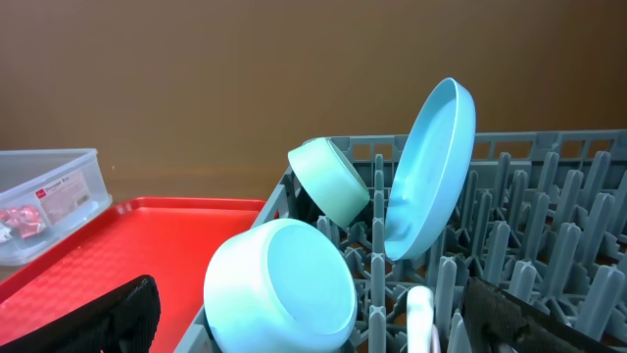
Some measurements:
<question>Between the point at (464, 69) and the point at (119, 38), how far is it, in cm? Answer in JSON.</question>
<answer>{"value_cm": 64.9}</answer>
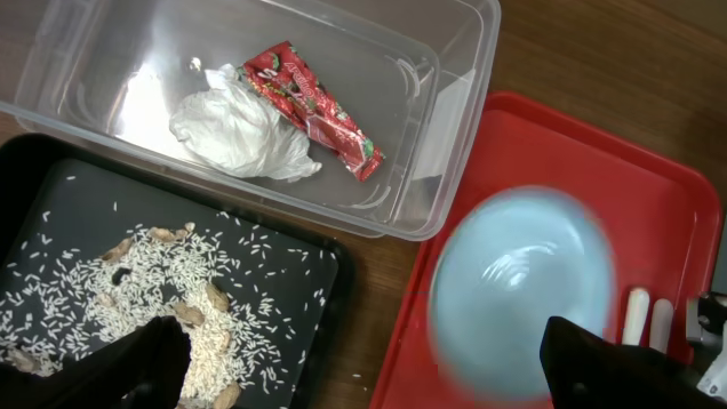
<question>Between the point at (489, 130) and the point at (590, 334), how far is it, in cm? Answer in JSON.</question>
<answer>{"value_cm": 30.7}</answer>
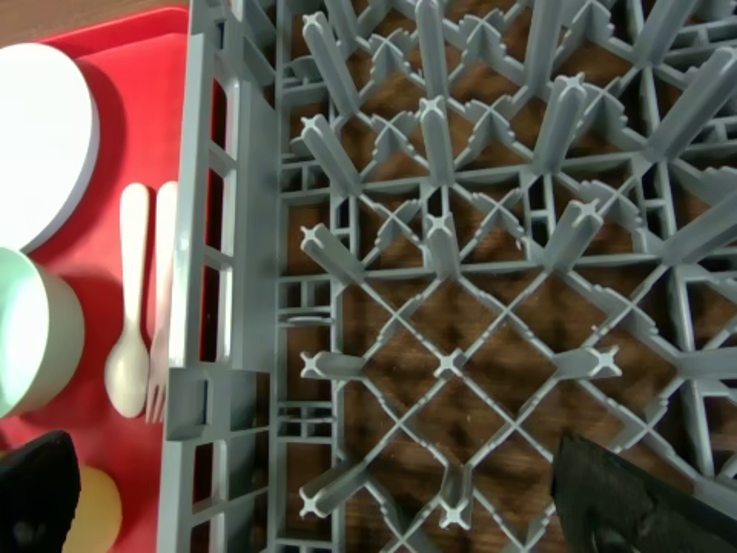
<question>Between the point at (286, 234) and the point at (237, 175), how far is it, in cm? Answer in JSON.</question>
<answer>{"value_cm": 5.7}</answer>
